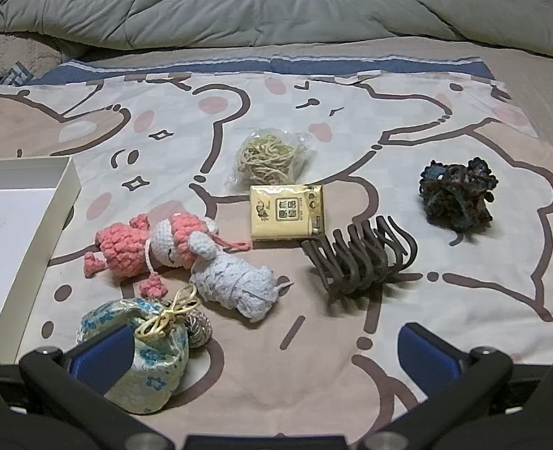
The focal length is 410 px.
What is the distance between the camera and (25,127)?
58.6 cm

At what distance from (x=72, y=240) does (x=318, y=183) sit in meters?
0.289

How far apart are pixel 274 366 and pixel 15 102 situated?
2.094ft

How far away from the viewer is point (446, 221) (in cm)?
41.6

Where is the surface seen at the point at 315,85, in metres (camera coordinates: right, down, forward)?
(0.061, -0.215, 0.610)

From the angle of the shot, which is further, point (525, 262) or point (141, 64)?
point (141, 64)

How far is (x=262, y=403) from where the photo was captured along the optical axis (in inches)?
11.64

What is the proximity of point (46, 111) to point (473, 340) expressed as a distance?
69.6 centimetres

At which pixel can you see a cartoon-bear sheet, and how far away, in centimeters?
(173, 130), 54.8 centimeters

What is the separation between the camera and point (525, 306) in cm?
33.3

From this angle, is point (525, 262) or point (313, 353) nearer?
point (313, 353)

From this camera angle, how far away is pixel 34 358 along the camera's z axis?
78 millimetres

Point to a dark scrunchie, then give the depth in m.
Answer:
(459, 196), 0.377 m

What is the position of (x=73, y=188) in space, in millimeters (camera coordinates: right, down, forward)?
(-248, -45, 461)

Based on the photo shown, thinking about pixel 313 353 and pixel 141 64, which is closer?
pixel 313 353

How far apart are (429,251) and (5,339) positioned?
16.25 inches

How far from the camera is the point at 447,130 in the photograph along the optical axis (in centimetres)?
52.4

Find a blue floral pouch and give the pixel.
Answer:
[137, 355]

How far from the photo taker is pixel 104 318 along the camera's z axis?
0.908 feet

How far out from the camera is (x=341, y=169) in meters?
0.488

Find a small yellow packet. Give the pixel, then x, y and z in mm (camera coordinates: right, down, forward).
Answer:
[287, 210], at (10, -13, 396)
